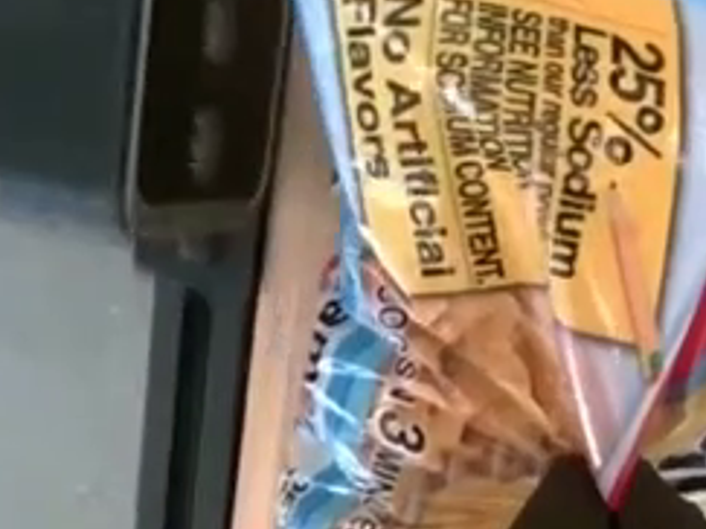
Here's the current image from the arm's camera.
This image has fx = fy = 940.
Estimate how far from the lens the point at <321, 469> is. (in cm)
11.3 centimeters
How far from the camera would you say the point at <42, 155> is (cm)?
13.4 centimeters
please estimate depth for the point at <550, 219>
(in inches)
3.5 inches
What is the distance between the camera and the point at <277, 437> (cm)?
18.9 centimeters
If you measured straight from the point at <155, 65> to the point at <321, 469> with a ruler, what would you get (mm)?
58 millimeters
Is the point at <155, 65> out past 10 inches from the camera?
no
